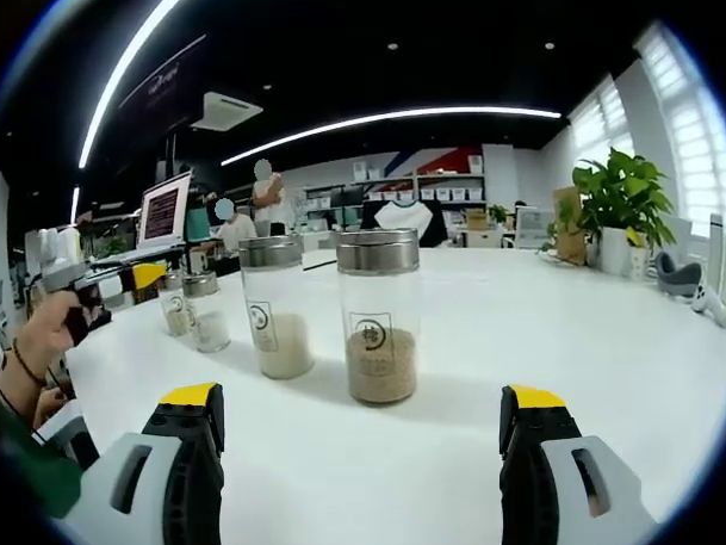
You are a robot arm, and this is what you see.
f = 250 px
Input: What's the camera's distance to pixel <421, 165> (mm)? Use a full sentence.
Output: Looking through the camera, pixel <421, 165> is about 4633 mm away.
Input: Camera distance of pixel <488, 99> (mm)? Use a full sentence.
Output: The distance between the lens and pixel <488, 99> is 2637 mm.
Input: How far off is pixel <421, 165> from pixel <408, 322> (mm)? Use a full sentence.
Output: In the real scene, pixel <408, 322> and pixel <421, 165> are separated by 5115 mm, point to point.
